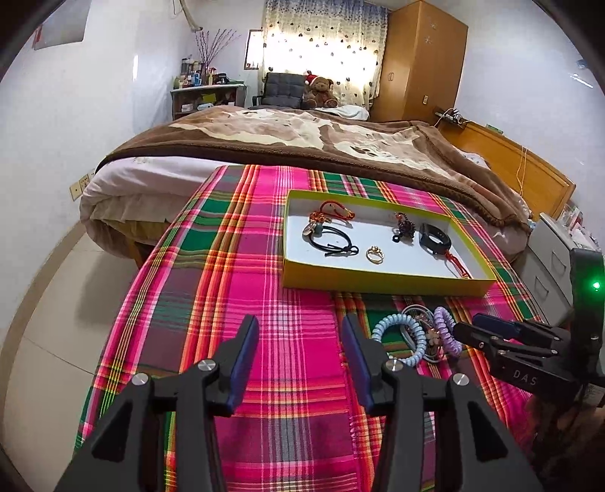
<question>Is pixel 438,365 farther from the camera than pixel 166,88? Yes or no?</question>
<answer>No</answer>
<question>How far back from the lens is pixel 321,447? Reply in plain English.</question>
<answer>Maybe 11.8 cm.</answer>
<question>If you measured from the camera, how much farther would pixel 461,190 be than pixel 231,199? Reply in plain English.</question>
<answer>26.2 cm farther.</answer>
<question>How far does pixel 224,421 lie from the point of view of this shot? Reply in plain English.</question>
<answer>About 12.3 cm.</answer>
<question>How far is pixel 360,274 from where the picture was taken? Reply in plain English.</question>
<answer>Close to 20.5 cm.</answer>
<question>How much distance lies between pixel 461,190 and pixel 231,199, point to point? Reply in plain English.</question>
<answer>About 69.0 cm, straight-line.</answer>
